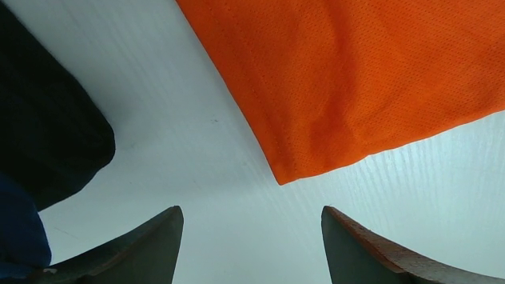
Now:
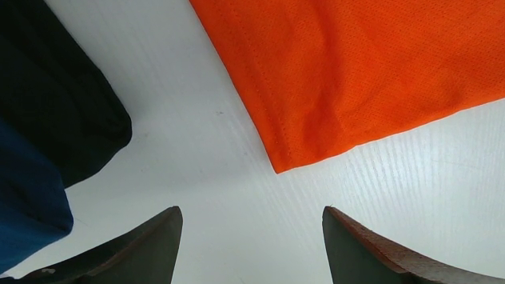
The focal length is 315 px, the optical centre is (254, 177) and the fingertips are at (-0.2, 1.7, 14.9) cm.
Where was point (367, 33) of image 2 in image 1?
[387, 27]
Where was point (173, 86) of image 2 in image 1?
[160, 92]
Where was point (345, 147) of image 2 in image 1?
[358, 157]
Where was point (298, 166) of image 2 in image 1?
[304, 177]
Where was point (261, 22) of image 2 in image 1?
[259, 17]
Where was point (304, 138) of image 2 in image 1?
[310, 147]
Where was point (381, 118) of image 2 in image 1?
[400, 124]
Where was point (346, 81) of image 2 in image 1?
[361, 84]
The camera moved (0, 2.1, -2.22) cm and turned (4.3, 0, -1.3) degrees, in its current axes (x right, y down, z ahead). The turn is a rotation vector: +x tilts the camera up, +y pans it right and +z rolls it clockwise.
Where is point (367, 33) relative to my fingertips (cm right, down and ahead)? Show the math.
Match in image 1: (387, 27)
Lens distortion: small
Corrected for the turn = (387, 27) rotated by (-4.3, 0, 1.3) degrees = (386, 58)
Shift in y = 58 - 33 = 25 px
Pixels from centre = 58 - 177 = -119 px
Depth = (focal length * move down - pixels from centre * move ahead) / shift = (315 * 2.1 - (-119) * (-2.22)) / 25 = (661.5 - 264.18) / 25 = 397.32 / 25 = 15.9 cm
Right of the camera ≈ 5.8 cm
Down from the camera ≈ -7.4 cm
Offset = (right, down, depth) - fingertips = (5.8, -7.4, 15.9) - (-0.2, 1.7, 14.9) = (6.0, -9.1, 1.0) cm
Between the fingers? no
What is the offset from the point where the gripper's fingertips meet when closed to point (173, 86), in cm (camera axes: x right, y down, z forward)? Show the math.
Match in image 1: (160, 92)
Lens distortion: small
Corrected for the turn = (160, 92) rotated by (-4.3, 0, 1.3) degrees = (163, 115)
Shift in y = 115 - 86 = 29 px
Pixels from centre = 115 - 177 = -62 px
Depth = (focal length * move down - pixels from centre * move ahead) / shift = (315 * 2.1 - (-62) * (-2.22)) / 29 = (661.5 - 137.64) / 29 = 523.86 / 29 = 18.1 cm
Right of the camera = (x - centre x) * depth / focal length = (173 - 254) * 18.1 / 315 = -4.7 cm
Down from the camera = (y - centre y) * depth / focal length = (86 - 177) * 18.1 / 315 = -5.2 cm
Offset = (right, down, depth) - fingertips = (-4.7, -5.2, 18.1) - (-0.2, 1.7, 14.9) = (-4.5, -6.9, 3.2) cm
Between the fingers? no
